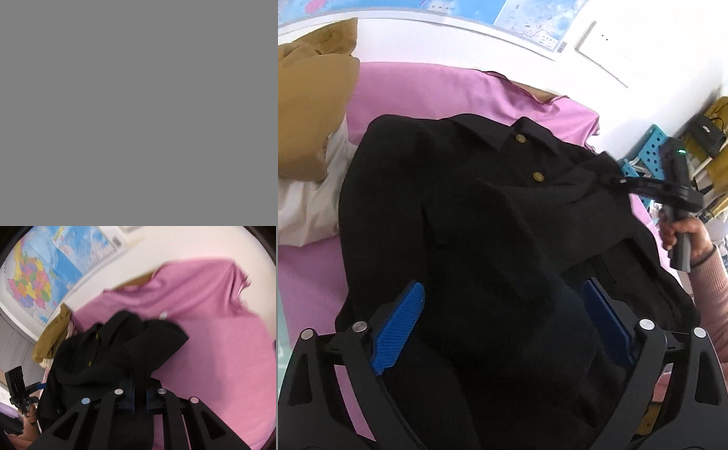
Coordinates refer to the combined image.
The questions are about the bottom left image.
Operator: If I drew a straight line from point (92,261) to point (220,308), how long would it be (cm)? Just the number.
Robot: 31.2
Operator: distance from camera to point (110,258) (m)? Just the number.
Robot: 0.181
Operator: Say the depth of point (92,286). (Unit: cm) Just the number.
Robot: 26.1
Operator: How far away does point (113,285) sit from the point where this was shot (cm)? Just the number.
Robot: 24.3
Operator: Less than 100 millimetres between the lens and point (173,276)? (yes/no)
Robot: no
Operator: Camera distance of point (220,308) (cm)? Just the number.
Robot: 14.6
